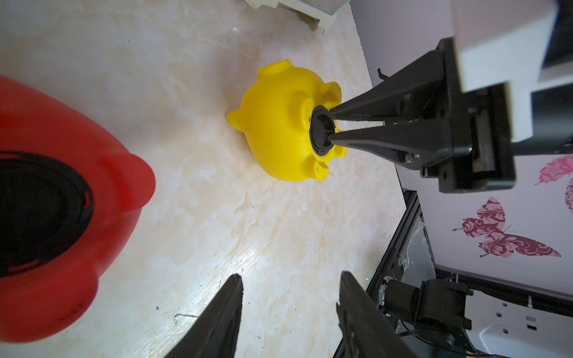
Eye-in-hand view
[request] Give the distance from the end effector fingertips to the yellow piggy bank at (289, 90).
[1] 10.1 inches [2] 5.8 inches [3] 17.7 inches
[reply] 2
